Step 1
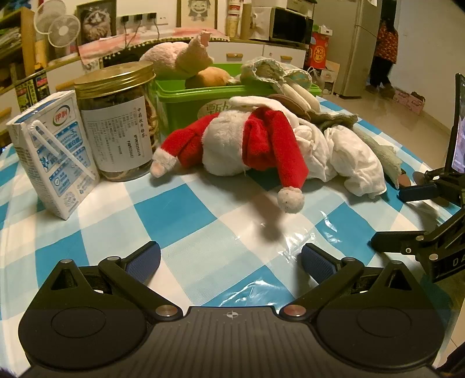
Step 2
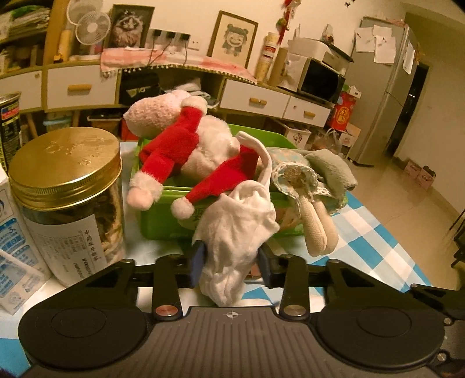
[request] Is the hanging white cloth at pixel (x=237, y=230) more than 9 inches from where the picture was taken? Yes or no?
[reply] no
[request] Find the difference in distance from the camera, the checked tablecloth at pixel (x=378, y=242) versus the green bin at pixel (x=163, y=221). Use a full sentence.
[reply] The checked tablecloth at pixel (x=378, y=242) is farther from the camera than the green bin at pixel (x=163, y=221) by 4.7 inches.
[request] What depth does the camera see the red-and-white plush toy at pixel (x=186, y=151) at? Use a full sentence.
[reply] The camera's distance to the red-and-white plush toy at pixel (x=186, y=151) comes out to 7.2 inches.
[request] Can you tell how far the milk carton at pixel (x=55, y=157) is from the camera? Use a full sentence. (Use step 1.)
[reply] The camera sees the milk carton at pixel (x=55, y=157) at a depth of 5.4 inches.
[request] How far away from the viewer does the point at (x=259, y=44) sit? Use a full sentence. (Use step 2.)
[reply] The camera sees the point at (x=259, y=44) at a depth of 48.2 inches.
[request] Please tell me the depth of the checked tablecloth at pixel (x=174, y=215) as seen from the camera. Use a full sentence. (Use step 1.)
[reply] The camera is separated from the checked tablecloth at pixel (x=174, y=215) by 7.0 inches.
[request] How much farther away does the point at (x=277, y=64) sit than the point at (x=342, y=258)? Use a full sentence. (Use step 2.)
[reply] Relative to the point at (x=342, y=258), the point at (x=277, y=64) is further back by 39.5 inches.
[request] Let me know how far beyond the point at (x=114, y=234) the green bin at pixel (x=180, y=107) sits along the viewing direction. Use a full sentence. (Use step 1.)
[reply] Taking the point at (x=114, y=234) as the reference, the green bin at pixel (x=180, y=107) is farther away by 2.8 inches.
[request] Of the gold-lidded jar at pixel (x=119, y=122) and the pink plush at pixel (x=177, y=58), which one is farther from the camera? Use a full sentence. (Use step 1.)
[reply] Between the pink plush at pixel (x=177, y=58) and the gold-lidded jar at pixel (x=119, y=122), the more distant from the lens is the pink plush.
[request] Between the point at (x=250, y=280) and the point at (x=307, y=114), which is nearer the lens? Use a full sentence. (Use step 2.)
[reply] Between the point at (x=250, y=280) and the point at (x=307, y=114), the nearer to the camera turns out to be the point at (x=250, y=280).
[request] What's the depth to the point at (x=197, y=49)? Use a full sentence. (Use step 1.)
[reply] Measured from the camera, the point at (x=197, y=49) is 8.4 inches away.
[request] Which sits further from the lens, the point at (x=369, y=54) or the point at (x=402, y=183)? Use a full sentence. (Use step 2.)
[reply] Measured from the camera, the farther of the point at (x=402, y=183) and the point at (x=369, y=54) is the point at (x=402, y=183).
